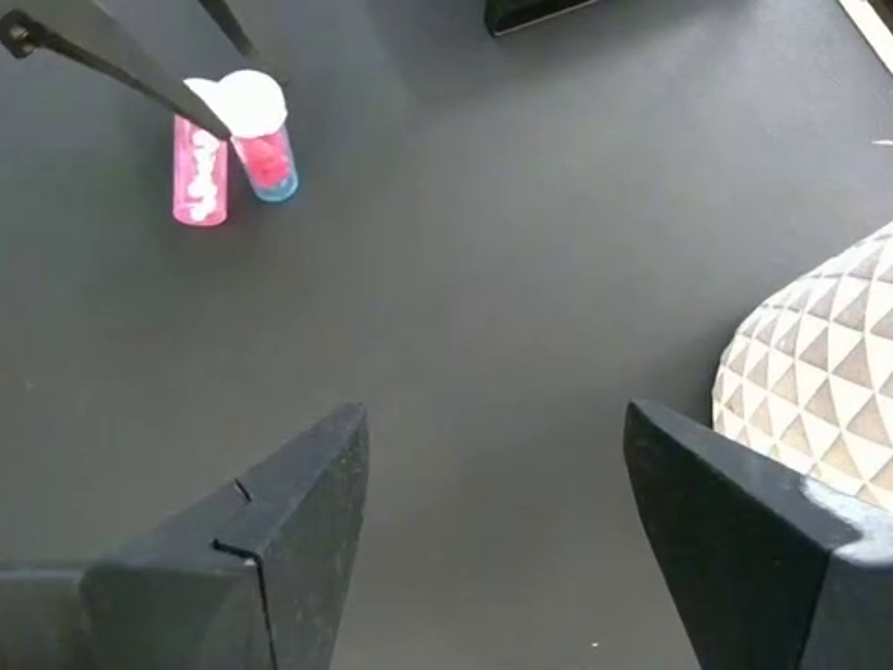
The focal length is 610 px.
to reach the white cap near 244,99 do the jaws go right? Nope
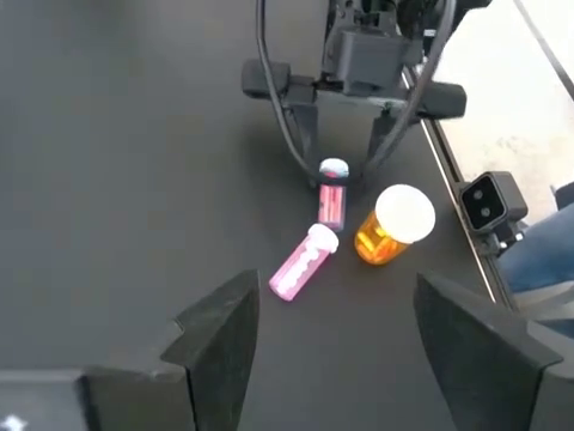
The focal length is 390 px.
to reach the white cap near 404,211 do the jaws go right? Yep
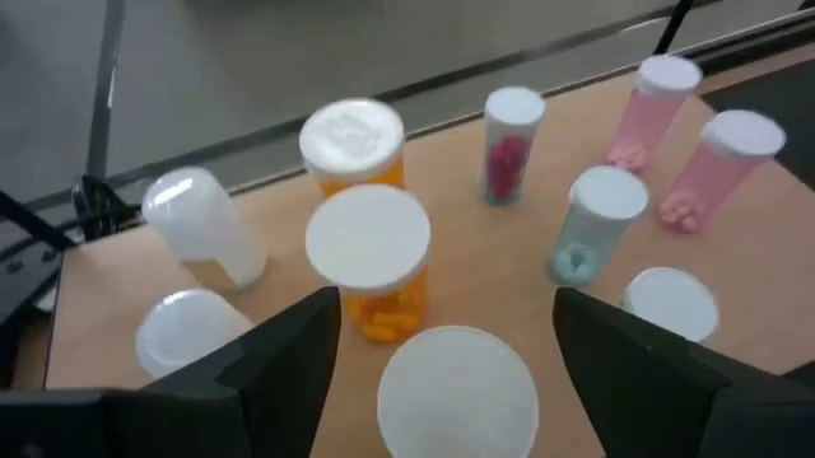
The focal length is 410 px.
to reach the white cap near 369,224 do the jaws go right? Nope
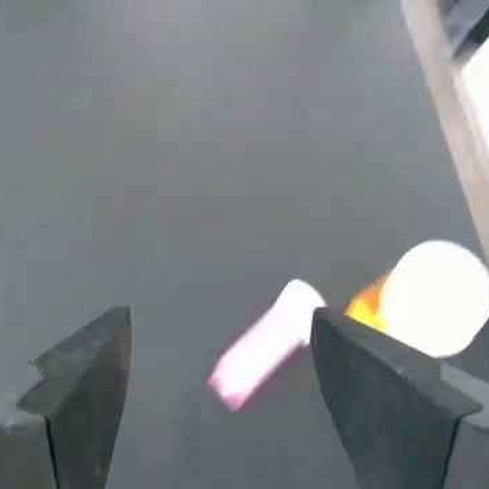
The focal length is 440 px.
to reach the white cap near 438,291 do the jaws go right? Yep
